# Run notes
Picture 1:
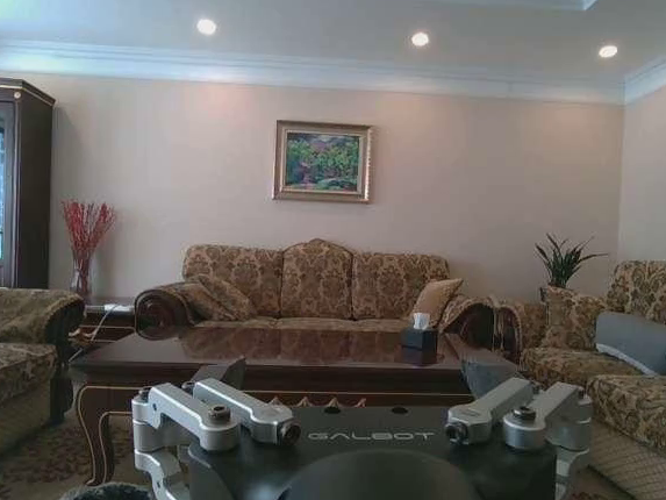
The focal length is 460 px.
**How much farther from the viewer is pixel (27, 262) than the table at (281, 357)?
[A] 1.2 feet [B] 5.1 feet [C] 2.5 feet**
B

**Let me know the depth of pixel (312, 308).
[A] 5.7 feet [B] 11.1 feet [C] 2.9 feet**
B

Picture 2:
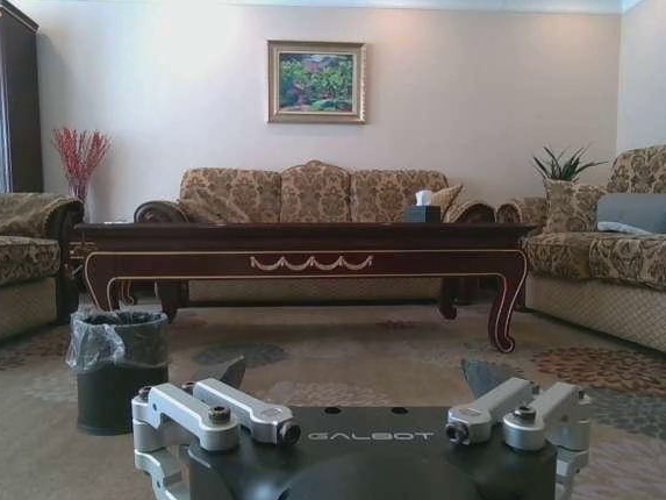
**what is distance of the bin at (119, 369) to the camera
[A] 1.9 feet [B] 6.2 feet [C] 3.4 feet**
C

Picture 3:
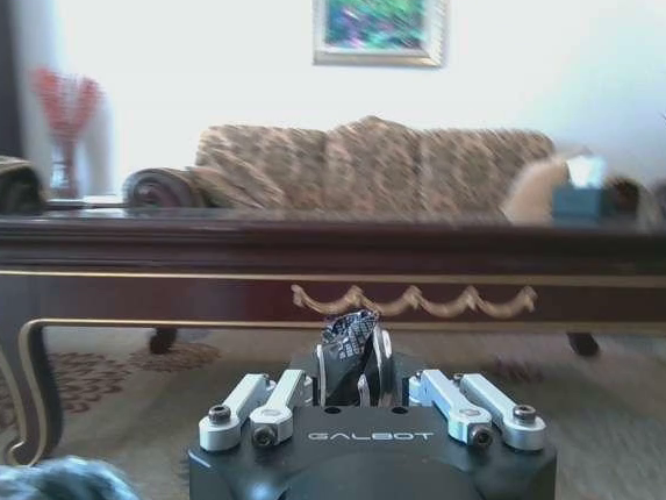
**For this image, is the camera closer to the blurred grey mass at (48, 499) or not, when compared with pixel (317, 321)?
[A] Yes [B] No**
A

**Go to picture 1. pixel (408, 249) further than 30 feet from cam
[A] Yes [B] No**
B

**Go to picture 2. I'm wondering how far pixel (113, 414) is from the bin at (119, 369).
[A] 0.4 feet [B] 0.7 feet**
A

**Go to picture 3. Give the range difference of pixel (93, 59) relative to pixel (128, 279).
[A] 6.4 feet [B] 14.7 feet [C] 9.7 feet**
A

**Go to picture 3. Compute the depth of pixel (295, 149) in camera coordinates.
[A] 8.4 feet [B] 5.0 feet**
A

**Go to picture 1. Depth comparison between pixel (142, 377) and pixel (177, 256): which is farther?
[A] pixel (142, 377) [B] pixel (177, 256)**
B

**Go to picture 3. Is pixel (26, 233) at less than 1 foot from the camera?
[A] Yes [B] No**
B

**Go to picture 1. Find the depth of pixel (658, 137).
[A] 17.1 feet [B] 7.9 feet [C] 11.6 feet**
C

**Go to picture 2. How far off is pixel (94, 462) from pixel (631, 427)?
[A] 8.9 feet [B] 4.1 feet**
B

